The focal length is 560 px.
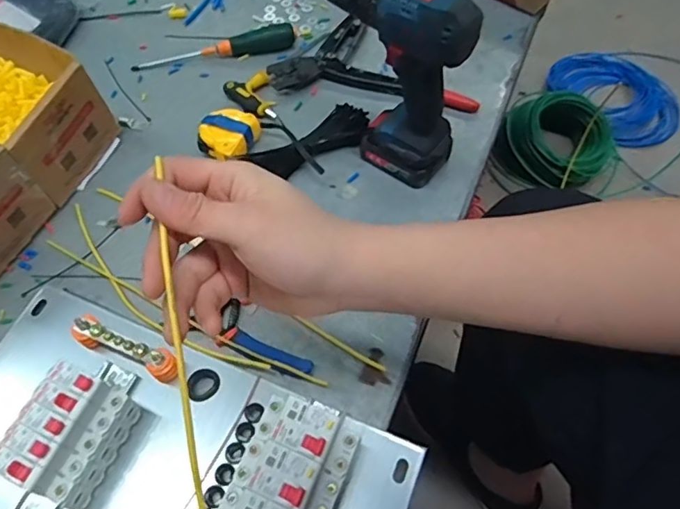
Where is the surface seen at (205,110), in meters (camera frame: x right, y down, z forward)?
(-0.178, -0.190, 0.710)

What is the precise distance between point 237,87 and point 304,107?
0.091 meters

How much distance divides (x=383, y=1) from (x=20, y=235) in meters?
0.448

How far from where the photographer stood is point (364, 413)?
19.87 inches

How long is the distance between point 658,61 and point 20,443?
1561mm

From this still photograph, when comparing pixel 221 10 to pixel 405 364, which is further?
pixel 221 10

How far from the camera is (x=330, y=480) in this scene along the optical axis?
0.424m

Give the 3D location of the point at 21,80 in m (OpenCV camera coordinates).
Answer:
(-0.396, -0.216, 0.656)

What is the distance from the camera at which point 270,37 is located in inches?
29.83

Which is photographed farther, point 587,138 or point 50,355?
point 587,138

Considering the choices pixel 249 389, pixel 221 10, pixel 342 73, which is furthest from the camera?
pixel 221 10

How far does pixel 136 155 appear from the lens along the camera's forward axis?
0.675 meters

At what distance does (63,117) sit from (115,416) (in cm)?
32.9

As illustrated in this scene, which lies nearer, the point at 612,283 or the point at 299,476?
the point at 612,283

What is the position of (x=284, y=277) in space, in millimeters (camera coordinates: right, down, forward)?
(-31, 12, 306)

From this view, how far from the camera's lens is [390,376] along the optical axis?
0.524 metres

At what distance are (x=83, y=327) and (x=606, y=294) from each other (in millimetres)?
427

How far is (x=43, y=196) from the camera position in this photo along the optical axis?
59.1 cm

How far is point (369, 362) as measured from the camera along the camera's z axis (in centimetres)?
52.0

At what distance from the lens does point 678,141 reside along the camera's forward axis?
55.12 inches

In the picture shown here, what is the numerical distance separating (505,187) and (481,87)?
52.0 centimetres

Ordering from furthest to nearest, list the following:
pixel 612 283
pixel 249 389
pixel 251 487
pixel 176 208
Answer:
pixel 249 389
pixel 251 487
pixel 612 283
pixel 176 208

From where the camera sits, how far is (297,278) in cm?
30.8
